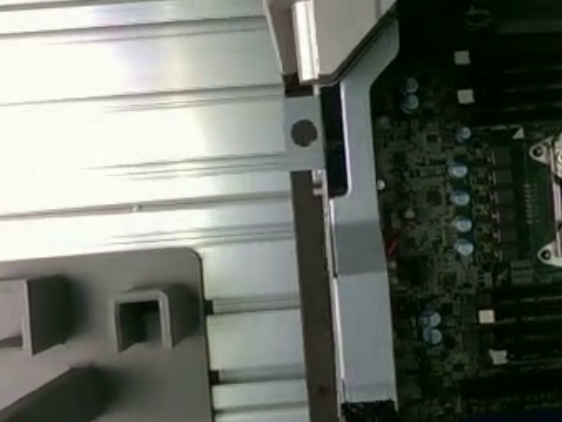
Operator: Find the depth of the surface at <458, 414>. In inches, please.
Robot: 13.6 in
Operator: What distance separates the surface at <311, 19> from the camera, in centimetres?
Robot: 20.7 cm
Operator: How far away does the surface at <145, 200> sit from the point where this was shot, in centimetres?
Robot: 37.8 cm
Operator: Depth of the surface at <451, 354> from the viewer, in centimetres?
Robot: 34.7 cm
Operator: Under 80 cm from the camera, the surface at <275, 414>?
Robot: Yes
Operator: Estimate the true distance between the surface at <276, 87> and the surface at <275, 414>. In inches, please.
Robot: 7.3 in
